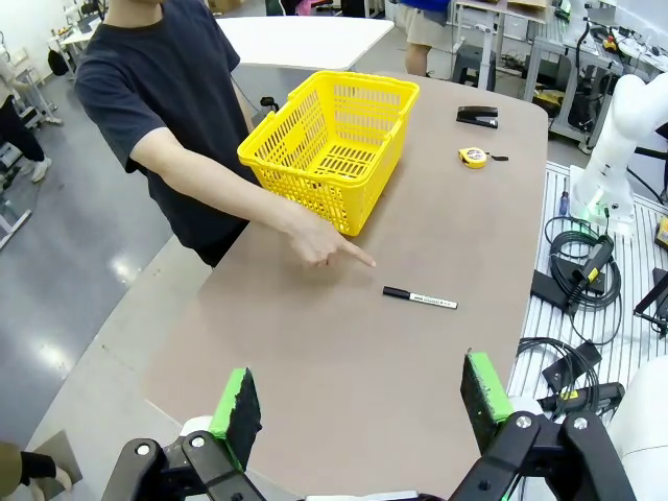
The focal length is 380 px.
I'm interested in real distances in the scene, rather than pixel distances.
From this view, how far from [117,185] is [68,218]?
44.0 cm

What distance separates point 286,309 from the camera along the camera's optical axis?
2.222ft

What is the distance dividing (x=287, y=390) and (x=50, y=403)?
1.718 m

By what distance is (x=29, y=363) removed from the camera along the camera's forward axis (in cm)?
157.3

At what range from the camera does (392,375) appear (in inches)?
23.36

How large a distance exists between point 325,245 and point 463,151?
490 mm

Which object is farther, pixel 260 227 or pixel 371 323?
pixel 260 227

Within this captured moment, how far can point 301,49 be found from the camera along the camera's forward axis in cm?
124.7

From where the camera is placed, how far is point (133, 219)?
2.080 metres

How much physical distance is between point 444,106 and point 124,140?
2.814ft

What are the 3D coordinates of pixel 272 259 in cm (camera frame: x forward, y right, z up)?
(74.1, -13.1, 1.5)

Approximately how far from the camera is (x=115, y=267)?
1.884 m

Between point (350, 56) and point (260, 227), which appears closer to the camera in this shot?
point (260, 227)

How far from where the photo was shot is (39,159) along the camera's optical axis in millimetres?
2540

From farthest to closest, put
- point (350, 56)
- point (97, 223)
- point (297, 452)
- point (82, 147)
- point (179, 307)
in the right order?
point (82, 147) > point (97, 223) > point (179, 307) > point (350, 56) > point (297, 452)

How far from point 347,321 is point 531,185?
1.839ft

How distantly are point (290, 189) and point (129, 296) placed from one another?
1501 millimetres

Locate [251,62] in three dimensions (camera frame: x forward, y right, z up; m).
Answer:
(1.217, -0.321, 0.748)

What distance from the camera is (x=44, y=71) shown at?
3.681 metres

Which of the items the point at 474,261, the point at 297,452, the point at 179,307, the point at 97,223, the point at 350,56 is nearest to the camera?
the point at 297,452

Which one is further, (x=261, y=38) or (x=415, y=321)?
(x=261, y=38)

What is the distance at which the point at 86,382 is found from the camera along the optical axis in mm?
1511

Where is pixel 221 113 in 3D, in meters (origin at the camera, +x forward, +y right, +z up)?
(0.743, -0.252, 0.331)
